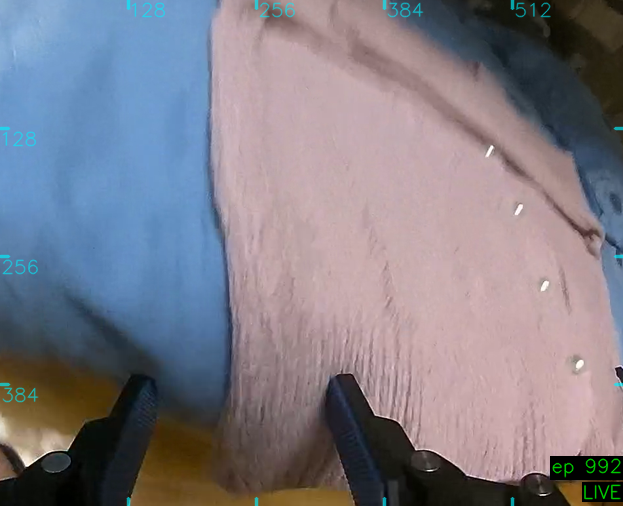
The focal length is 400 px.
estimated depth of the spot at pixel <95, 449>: 7 cm.
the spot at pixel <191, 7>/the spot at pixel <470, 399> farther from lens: The spot at pixel <191, 7>.
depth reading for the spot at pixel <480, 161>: 27 cm.
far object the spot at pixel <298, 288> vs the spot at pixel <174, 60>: The spot at pixel <174, 60>.
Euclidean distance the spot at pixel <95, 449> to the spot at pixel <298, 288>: 8 cm.
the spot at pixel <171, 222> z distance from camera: 12 cm.
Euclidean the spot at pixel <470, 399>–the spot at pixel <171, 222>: 13 cm.
